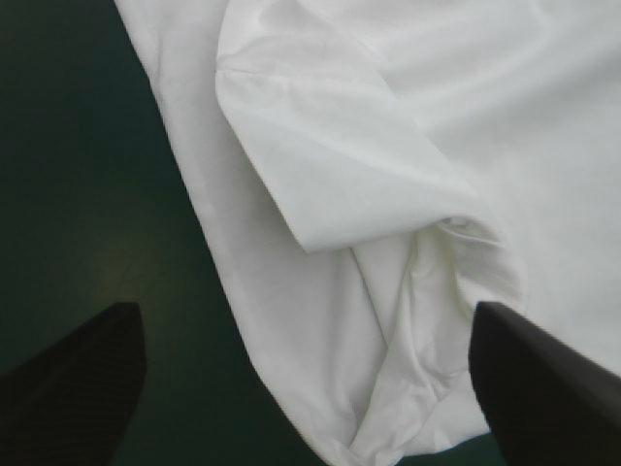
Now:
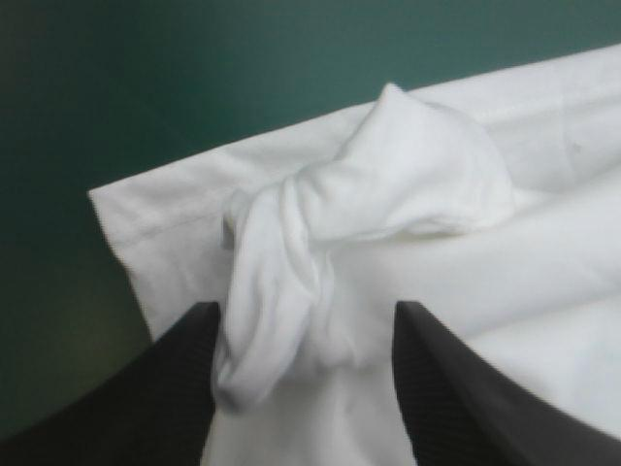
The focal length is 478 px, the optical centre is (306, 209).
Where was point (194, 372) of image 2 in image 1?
on the gripper
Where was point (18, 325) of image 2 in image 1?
out of view
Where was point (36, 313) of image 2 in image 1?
out of view
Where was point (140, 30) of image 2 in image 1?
out of view
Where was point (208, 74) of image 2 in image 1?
out of view
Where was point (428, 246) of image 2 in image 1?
out of view
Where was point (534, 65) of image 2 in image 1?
out of view
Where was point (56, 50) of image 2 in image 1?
out of view
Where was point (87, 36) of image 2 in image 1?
out of view
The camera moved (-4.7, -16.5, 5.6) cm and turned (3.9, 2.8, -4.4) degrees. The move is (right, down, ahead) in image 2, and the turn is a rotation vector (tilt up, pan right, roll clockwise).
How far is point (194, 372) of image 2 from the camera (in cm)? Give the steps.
Match in image 1: it moves with the camera, so can't triangulate
Depth by eye ≈ 9.5 cm
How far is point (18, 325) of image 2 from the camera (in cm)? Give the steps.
Match in image 1: out of view, so can't triangulate
Depth by eye ≈ 17.1 cm
